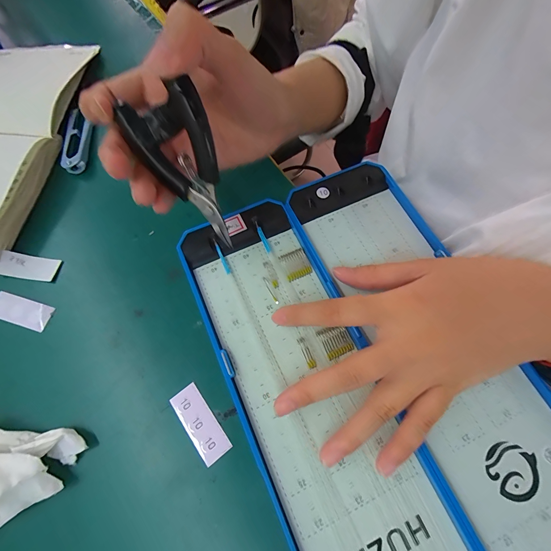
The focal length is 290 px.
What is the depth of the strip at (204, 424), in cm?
18.0
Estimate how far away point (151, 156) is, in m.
0.17
